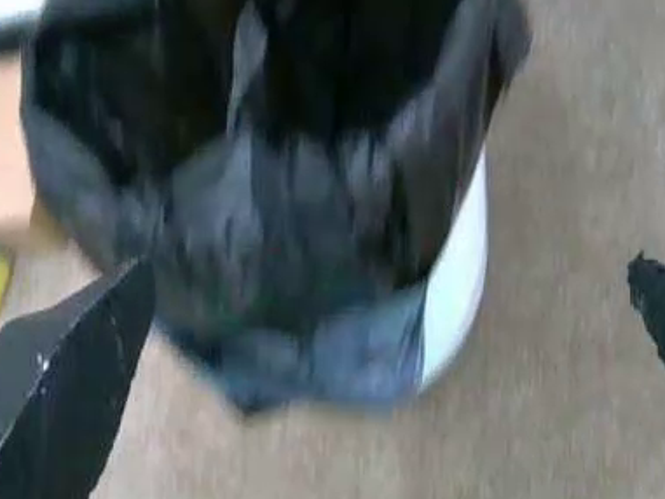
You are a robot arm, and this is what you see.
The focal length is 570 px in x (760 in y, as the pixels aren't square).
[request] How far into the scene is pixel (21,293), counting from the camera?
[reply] I'd estimate 68 cm.
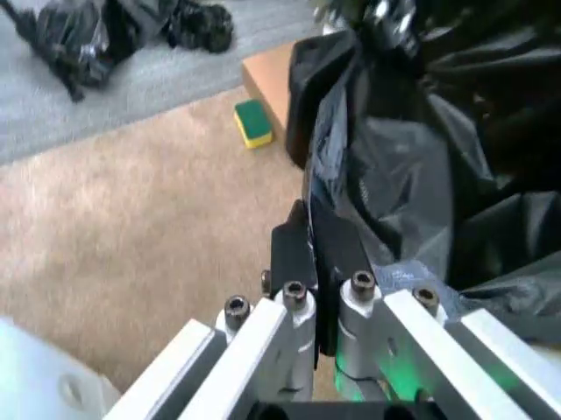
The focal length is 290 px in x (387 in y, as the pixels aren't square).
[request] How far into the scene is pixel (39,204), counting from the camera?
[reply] I'd estimate 61 cm.
